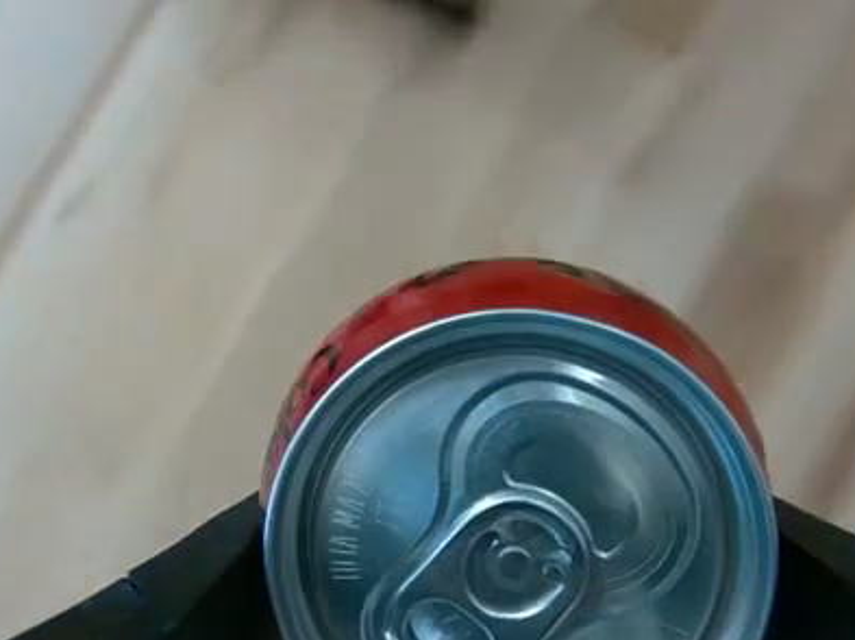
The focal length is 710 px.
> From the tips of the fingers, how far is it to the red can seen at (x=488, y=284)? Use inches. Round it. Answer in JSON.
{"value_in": 2}
